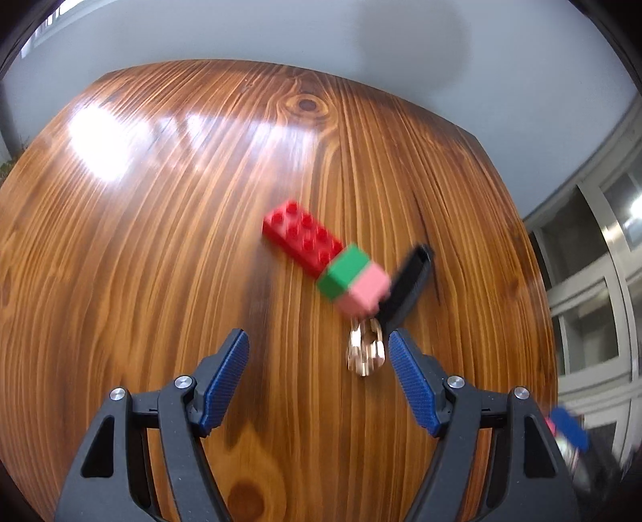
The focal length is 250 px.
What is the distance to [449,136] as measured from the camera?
1.341 feet

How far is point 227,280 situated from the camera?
173 millimetres

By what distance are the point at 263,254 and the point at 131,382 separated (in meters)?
0.142

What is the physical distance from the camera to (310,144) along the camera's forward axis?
264 mm

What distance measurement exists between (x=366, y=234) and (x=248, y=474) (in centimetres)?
22.1

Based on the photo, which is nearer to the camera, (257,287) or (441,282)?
(257,287)

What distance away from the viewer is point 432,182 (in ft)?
0.978

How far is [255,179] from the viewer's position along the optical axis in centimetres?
22.0

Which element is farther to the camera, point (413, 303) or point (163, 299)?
point (413, 303)

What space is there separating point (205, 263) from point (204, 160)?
0.119 metres

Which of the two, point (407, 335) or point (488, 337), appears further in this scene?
point (488, 337)

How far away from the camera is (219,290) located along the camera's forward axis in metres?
0.168

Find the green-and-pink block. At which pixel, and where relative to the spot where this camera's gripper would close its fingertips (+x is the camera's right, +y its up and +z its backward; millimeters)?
(353, 283), offset (24, 25, -32)

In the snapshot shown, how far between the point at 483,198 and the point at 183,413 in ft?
1.477

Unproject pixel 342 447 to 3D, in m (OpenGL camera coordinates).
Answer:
(0.018, -0.126, -0.141)

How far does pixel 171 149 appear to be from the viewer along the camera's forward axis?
8.39 inches

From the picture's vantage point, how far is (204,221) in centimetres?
18.8

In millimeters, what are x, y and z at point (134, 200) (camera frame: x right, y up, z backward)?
(-172, 64, -178)
